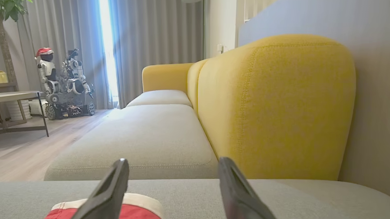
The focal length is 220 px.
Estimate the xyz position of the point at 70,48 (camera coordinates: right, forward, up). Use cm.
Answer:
(-200.4, 356.5, 98.7)

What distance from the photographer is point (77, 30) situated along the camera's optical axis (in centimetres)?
354.7

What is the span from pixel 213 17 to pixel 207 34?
1.258 feet

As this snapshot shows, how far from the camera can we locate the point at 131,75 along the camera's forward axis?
3.716m

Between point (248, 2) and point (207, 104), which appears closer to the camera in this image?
point (207, 104)

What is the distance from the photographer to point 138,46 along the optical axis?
366.6 cm

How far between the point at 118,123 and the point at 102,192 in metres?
0.989

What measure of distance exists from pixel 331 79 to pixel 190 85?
5.409ft

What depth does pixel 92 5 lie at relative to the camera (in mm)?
3525

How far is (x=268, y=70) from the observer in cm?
57.1

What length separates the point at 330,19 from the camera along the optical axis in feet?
2.483

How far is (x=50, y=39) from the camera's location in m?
3.525

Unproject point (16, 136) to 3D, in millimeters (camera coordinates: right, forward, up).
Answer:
(-1878, 2129, -267)

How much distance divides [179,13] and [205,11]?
0.406 m

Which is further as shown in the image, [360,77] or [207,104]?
[207,104]

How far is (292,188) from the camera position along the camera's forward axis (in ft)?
1.447

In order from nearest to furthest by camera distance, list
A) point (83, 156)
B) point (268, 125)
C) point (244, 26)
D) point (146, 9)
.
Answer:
point (268, 125) < point (83, 156) < point (244, 26) < point (146, 9)

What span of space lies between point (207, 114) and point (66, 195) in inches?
29.03

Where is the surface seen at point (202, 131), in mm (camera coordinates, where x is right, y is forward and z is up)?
(31, 975, -98)

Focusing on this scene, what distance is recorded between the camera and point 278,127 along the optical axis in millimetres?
588

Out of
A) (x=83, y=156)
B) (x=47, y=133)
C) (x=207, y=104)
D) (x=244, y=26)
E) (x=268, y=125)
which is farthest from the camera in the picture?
(x=47, y=133)

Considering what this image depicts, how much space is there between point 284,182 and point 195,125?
0.641 m

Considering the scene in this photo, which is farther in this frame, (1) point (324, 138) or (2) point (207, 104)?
(2) point (207, 104)
